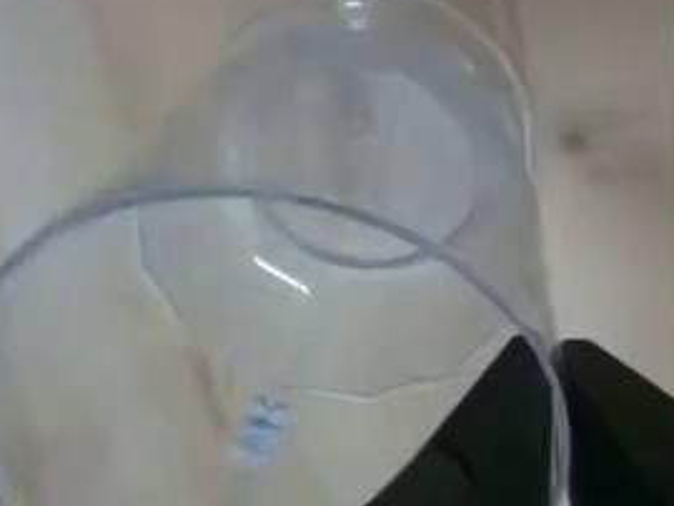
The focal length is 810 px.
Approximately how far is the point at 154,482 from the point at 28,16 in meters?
0.14

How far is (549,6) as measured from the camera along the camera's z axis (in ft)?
0.53

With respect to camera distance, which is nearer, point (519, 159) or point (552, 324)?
point (519, 159)

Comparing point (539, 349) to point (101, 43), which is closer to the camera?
point (539, 349)

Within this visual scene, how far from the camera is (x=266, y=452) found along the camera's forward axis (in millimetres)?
242

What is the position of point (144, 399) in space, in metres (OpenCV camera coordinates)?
(-0.052, 0.040, 0.241)

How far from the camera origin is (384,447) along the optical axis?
22.9 cm

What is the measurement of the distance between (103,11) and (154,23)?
1.1cm

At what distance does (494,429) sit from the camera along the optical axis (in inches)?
2.99

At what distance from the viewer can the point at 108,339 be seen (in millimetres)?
232

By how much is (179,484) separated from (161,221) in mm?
98

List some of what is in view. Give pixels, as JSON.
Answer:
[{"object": "tiny clear glass cup", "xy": [261, 274]}]

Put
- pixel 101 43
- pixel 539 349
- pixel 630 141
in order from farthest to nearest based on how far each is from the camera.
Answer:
pixel 101 43 → pixel 630 141 → pixel 539 349

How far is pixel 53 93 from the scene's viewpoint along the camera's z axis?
0.661ft

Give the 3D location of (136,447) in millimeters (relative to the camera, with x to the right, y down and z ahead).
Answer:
(-56, 56, 252)

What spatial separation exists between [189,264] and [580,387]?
11.8cm

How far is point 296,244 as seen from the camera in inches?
7.44

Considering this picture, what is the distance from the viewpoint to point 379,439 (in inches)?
8.98
